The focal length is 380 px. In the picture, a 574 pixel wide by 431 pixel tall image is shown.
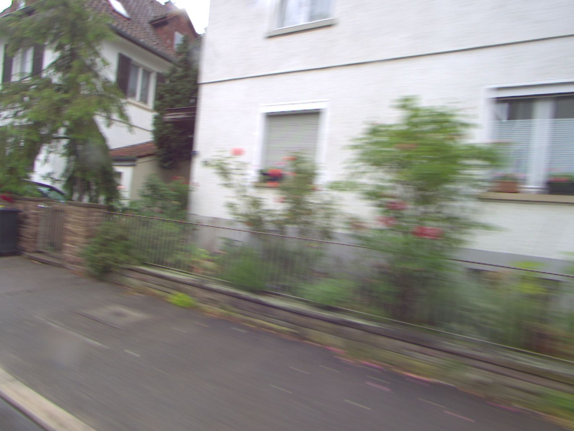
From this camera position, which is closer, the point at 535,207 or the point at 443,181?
the point at 443,181

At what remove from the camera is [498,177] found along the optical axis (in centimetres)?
342

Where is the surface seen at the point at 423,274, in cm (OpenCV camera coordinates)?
(133, 55, 371)

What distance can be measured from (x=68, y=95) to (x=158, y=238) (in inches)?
147

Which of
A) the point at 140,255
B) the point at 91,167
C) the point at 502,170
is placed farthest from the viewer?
the point at 91,167

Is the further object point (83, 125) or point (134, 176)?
point (134, 176)

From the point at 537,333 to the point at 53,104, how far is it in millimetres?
8422

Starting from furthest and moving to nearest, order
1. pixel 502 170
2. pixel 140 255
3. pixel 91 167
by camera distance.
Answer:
pixel 91 167, pixel 140 255, pixel 502 170

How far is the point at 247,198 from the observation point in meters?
6.99

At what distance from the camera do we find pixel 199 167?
9306 mm

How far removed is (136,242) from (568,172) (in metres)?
6.76

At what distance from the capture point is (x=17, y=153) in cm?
767

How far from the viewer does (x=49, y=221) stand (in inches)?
295

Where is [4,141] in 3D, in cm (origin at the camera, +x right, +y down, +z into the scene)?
(-564, -142, 754)

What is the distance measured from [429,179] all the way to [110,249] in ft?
16.5

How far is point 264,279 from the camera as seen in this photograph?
191 inches

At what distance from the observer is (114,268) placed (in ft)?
19.5

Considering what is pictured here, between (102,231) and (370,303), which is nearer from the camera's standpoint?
(370,303)

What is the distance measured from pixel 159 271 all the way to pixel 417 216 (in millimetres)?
3947

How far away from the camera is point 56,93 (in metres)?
8.55

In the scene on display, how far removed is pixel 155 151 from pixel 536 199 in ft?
33.8

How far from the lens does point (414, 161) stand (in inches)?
152

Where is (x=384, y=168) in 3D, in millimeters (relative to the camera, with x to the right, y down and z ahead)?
(1162, -543, 4614)
